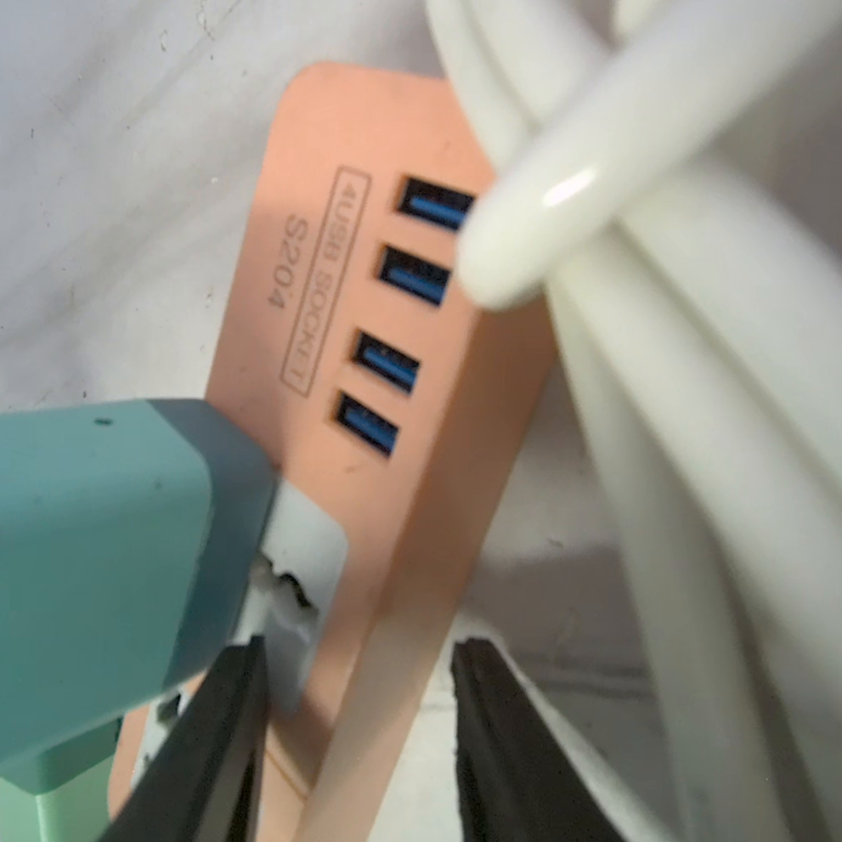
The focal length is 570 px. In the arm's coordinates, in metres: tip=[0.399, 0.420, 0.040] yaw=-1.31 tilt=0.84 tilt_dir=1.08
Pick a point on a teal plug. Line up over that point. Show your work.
Teal plug: at (76, 523)
Where the gripper would land: (357, 673)
Offset right in the image: about -0.010 m
Offset up in the image: about 0.029 m
Image right, in the arm's axes = (cos(yaw), sin(yaw)) = (cos(-1.31), sin(-1.31)) = (0.258, -0.966)
Image up, in the arm's axes = (-sin(yaw), cos(yaw)) = (0.966, 0.258)
Move = offset right * image right + offset up * image up = -0.010 * (0.258, -0.966) + 0.029 * (0.966, 0.258) = (0.025, 0.017) m
Target = tip + move = (0.399, 0.420) + (0.025, 0.017) = (0.424, 0.437) m
Distance to move = sqrt(0.025^2 + 0.017^2) = 0.030 m
Lined up before the move (within 0.02 m)? 0.030 >= 0.02, so no
